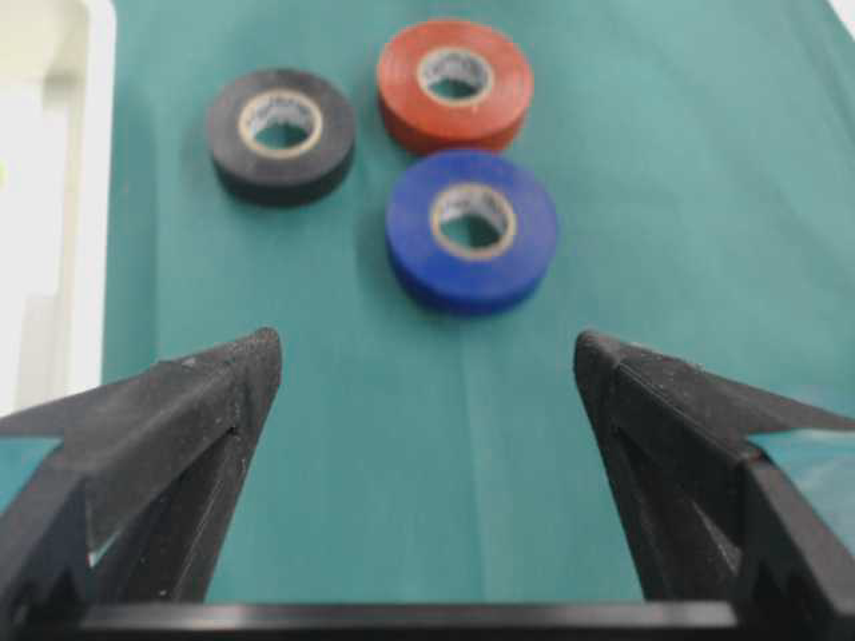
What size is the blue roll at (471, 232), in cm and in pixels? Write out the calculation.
Actual span: about 7.3 cm
Opposite edges: (386, 215), (555, 249)
Span in the image = sqrt((555 - 386)^2 + (249 - 215)^2) = 172 px
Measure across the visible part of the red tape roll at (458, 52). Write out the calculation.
Actual span: about 7.3 cm
Opposite edges: (380, 88), (532, 82)
Span in the image = sqrt((532 - 380)^2 + (88 - 82)^2) = 152 px
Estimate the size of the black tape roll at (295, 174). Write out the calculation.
Actual span: about 6.5 cm
Opposite edges: (207, 136), (354, 136)
Span in the image = 354 - 207 = 147 px
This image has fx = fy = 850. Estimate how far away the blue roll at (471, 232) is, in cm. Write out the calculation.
Depth = focal length * actual span / span in the image = 850 * 7.3 / 172 = 36.1 cm
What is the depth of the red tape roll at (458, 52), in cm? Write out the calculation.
Depth = focal length * actual span / span in the image = 850 * 7.3 / 152 = 40.8 cm
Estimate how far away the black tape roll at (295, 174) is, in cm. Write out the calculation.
Depth = focal length * actual span / span in the image = 850 * 6.5 / 147 = 37.6 cm
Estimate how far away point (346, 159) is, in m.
0.38
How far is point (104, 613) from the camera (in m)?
0.09
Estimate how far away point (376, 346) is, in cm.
35.5
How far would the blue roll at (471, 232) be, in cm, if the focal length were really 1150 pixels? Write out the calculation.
Depth = focal length * actual span / span in the image = 1150 * 7.3 / 172 = 48.8 cm
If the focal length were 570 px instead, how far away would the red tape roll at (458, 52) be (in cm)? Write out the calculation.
Depth = focal length * actual span / span in the image = 570 * 7.3 / 152 = 27.4 cm
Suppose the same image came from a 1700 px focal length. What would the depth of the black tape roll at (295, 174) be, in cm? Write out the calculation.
Depth = focal length * actual span / span in the image = 1700 * 6.5 / 147 = 75.2 cm
